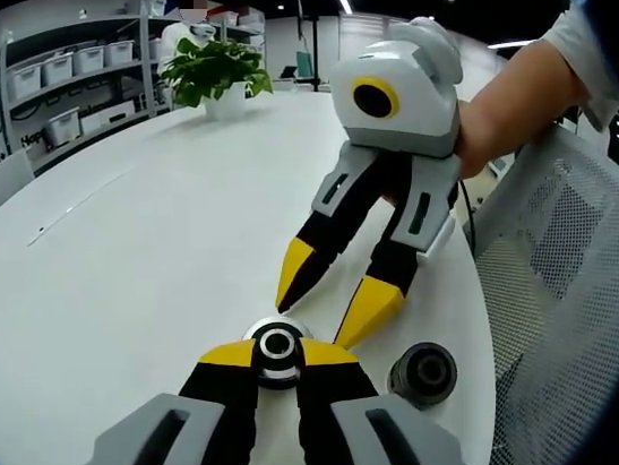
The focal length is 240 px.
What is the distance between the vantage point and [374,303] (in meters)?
0.11

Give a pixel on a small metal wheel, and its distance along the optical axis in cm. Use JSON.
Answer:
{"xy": [276, 344], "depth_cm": 12.2}

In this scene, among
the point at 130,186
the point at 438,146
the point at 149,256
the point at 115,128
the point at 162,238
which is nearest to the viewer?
the point at 438,146

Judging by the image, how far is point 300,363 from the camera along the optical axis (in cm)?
9.2

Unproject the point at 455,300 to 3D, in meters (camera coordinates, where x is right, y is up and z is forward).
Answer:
(0.126, -0.057, 0.172)

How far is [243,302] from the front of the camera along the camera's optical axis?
0.16 meters

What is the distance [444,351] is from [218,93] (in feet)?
2.56

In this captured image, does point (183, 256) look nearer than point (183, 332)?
No

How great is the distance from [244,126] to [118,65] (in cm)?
191.2

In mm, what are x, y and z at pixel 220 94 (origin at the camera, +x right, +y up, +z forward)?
(-264, 425, 608)

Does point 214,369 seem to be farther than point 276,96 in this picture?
No

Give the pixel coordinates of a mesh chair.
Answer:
(565,296)

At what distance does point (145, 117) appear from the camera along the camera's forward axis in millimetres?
1897

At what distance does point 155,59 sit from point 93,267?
264.4 cm

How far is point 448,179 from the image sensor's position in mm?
118

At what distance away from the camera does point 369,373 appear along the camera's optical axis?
0.13 metres

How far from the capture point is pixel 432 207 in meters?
0.12

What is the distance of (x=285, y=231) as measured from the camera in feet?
0.77

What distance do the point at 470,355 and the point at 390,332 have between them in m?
0.07
